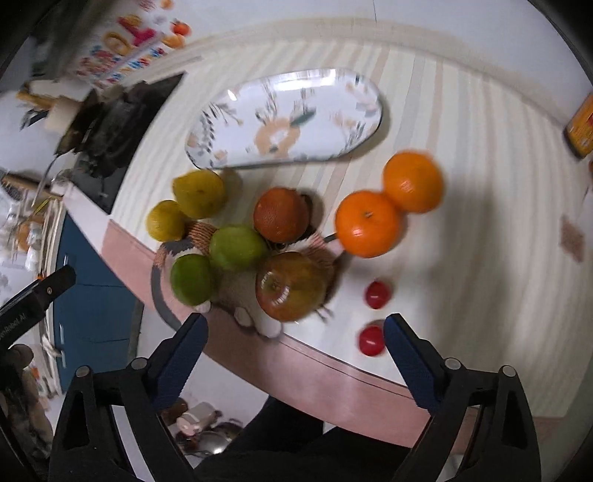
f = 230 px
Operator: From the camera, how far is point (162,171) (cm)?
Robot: Point (162,171) sits about 33.6 cm away.
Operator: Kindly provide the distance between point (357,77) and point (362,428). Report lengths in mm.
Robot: Approximately 418 mm.
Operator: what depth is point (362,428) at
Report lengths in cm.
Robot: About 18.6 cm from the camera.
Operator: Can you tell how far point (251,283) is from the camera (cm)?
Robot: Approximately 25.0 cm.
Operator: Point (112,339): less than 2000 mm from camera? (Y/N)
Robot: Y
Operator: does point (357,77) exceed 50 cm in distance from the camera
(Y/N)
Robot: N
